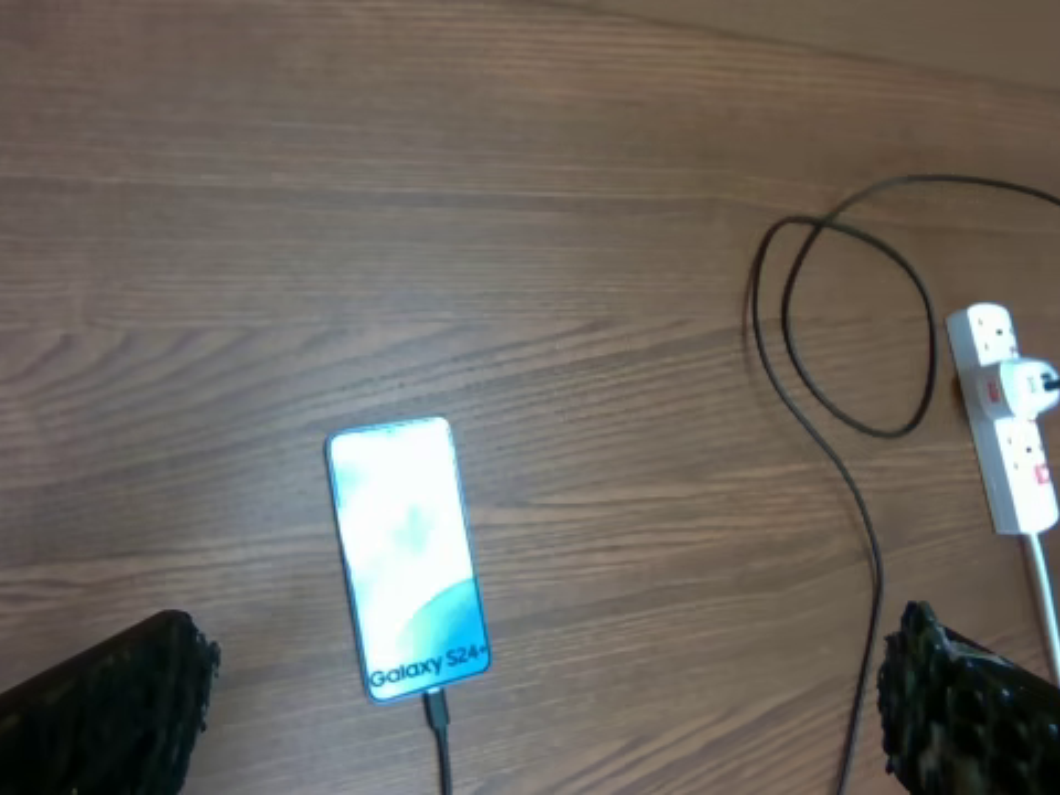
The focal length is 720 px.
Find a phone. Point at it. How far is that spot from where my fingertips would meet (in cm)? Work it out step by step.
Where the fingertips would meet: pixel (548, 652), depth: about 9.5 cm
Phone: pixel (400, 506), depth: about 43.1 cm
Ahead = object depth - fingertip depth = 43.1 - 9.5 = 33.6 cm
Right of the fingertips: about -9.2 cm
Down from the fingertips: about 3.1 cm
Straight-line distance = sqrt(ahead^2 + right^2 + down^2) = sqrt(33.6^2 + (-9.2)^2 + 3.1^2) = 35.0 cm
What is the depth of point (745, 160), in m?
0.600
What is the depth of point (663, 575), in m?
0.500
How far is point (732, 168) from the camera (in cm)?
59.3
